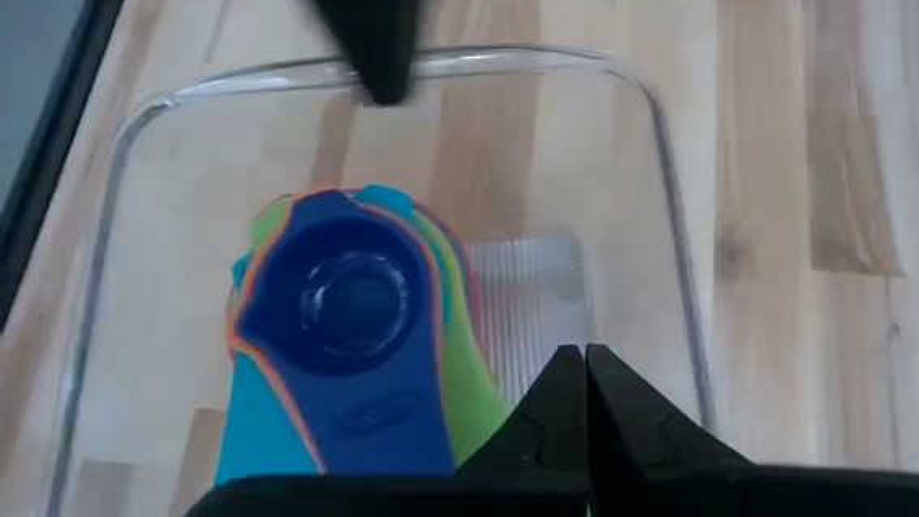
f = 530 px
[request] How far do I need to slide sideways to line up with the dark blue cup at pixel (346, 302)? Give it in centimeters. Format: JSON Positive means right.
[reply] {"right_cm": -6.8}
[request] How far must you still advance to be level with the dark blue cup at pixel (346, 302)? Give it in centimeters. Format: JSON
[reply] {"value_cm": 5.8}
